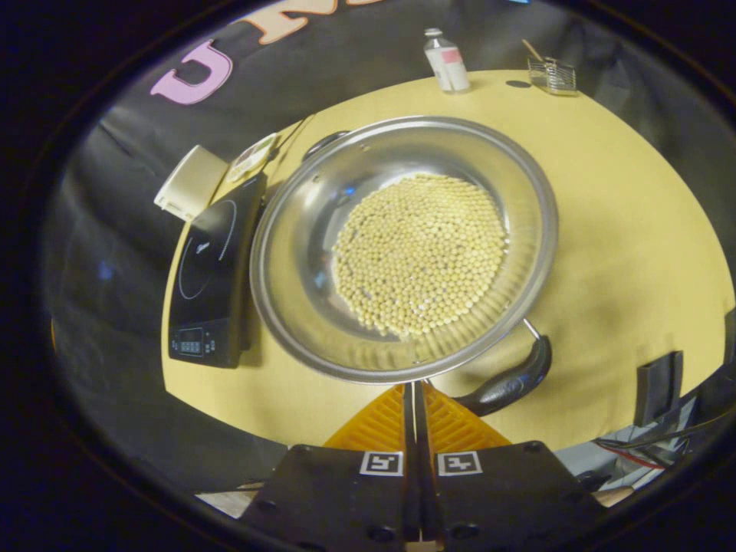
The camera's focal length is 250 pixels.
The z-distance from the camera to the spot at pixel [395, 105] is 0.360 m.
Measured point to point, the spot at pixel [266, 273] and the spot at pixel [305, 404] are 0.160 m apart.
The Euclidean distance from the spot at pixel [374, 304] to the spot at pixel [528, 299] measures 0.135 m.
From the viewpoint of this photo, the spot at pixel [374, 304] is 0.221 m away.
In the comparison between the spot at pixel [266, 273] and the spot at pixel [528, 299], the closer to the camera is the spot at pixel [528, 299].
In camera coordinates, the spot at pixel [305, 404] has a depth of 0.228 m.
